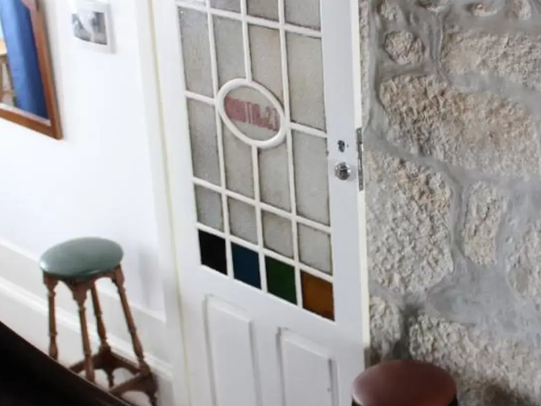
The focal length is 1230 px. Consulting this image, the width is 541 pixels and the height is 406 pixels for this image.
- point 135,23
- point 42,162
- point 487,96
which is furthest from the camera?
point 42,162

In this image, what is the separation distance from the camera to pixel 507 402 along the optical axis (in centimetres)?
357

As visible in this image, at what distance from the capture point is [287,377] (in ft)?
13.3

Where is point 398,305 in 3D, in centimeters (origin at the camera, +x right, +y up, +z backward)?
(39, -31, -373)

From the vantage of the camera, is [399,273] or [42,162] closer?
[399,273]

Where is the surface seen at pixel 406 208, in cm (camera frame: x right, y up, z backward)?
(40, -2, -359)

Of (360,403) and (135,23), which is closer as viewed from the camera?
(360,403)

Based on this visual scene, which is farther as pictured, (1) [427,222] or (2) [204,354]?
(2) [204,354]

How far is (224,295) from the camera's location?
13.7ft

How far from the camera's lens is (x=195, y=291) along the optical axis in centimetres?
429

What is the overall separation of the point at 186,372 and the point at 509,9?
1976 millimetres

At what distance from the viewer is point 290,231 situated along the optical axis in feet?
12.6

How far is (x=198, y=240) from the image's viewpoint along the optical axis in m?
4.19

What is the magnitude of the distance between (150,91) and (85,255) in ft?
2.56

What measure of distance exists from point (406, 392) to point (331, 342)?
458 millimetres

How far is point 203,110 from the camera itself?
3965 millimetres

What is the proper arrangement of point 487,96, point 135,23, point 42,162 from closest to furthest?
point 487,96, point 135,23, point 42,162

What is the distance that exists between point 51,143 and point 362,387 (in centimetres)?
211

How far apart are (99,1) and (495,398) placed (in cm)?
204

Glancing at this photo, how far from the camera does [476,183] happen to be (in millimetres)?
3404

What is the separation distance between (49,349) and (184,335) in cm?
88

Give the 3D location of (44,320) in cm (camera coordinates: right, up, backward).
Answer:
(-98, -51, -543)

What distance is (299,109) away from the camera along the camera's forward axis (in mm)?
3670
